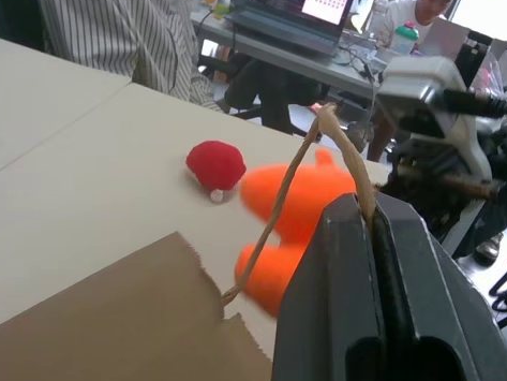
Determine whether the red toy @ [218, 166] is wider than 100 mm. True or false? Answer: False.
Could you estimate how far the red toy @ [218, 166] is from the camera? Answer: 0.462 m or so.
